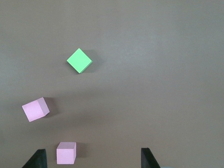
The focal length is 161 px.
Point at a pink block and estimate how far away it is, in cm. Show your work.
Position in the image: (66, 152)
Edges: (66, 142), (66, 164)
Span in pixels = 164 - 142 = 22 px
Physical span ≈ 8.1 cm
Depth = focal length · physical span / span in pixels = 161 · 8.1 / 22 = 59.3 cm
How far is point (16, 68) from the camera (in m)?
0.600
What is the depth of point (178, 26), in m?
0.583
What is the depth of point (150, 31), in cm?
58.5
